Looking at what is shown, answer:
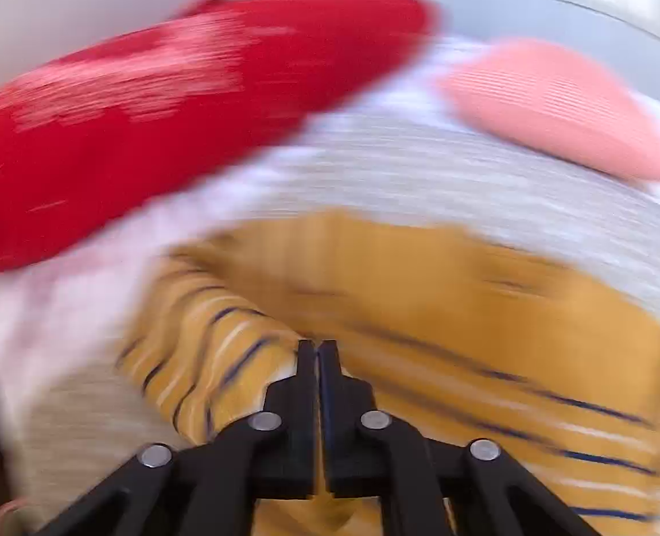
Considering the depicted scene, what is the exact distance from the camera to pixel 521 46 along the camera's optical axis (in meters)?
0.434

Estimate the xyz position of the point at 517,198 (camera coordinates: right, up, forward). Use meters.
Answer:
(0.238, 0.085, 0.396)

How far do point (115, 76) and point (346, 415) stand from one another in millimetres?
459

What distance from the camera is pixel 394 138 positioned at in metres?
0.498

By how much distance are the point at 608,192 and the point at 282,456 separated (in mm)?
566

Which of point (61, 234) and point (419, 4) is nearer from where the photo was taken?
point (61, 234)

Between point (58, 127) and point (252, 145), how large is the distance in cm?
28.1

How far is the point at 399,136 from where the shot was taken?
19.68 inches

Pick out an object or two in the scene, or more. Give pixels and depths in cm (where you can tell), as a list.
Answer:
- mustard-yellow striped knit garment [458, 368]
- beige white-dotted bed cover [546, 182]: 41.6 cm

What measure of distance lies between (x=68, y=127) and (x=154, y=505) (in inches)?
16.99

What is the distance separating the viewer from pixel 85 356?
28.2 cm

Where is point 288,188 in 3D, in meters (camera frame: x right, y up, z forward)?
(-0.053, 0.101, 0.441)

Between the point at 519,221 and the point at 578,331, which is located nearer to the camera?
the point at 578,331

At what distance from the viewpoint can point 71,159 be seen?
1.065 feet

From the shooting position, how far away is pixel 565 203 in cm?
38.5

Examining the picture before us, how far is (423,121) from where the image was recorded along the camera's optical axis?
571 millimetres

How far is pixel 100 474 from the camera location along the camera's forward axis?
0.203m

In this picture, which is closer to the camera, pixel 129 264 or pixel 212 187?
pixel 129 264
